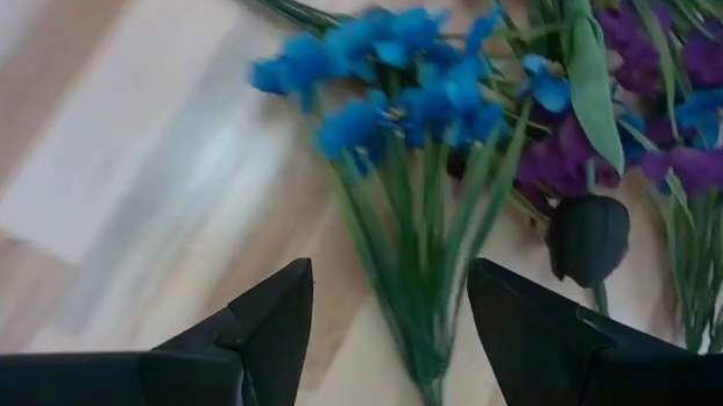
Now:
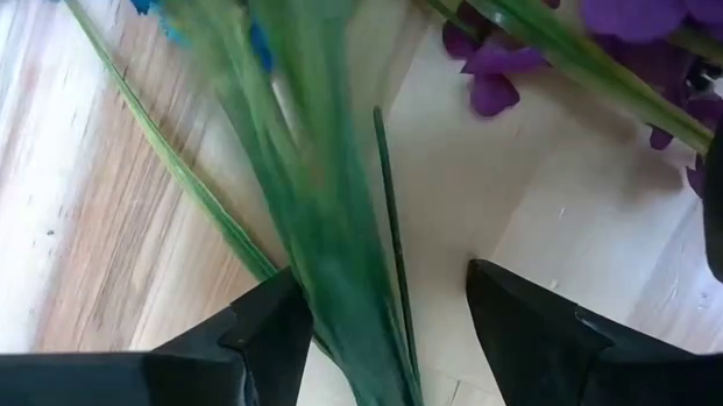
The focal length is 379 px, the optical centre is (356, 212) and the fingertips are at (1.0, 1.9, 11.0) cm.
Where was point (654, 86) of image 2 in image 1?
[528, 201]
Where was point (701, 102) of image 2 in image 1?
[545, 208]
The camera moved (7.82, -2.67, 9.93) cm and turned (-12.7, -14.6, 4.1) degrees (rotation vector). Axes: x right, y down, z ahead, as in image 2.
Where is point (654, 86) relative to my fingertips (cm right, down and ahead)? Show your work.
Match in image 1: (528, 201)
Lens distortion: small, but the shift is too small to rely on once the turn is undone
Depth by eye ~ 9.3 cm
Right of the camera = (x - centre x) * depth / focal length = (654 - 356) * 9.3 / 379 = 7.3 cm
Down from the camera = (y - centre y) * depth / focal length = (86 - 212) * 9.3 / 379 = -3.1 cm
From the fingertips = (right, down, depth) - fingertips = (7.3, -3.1, 9.3) - (1.0, 1.9, 11.0) = (6.3, -5.0, -1.7) cm
Is that point where the fingertips would close? no
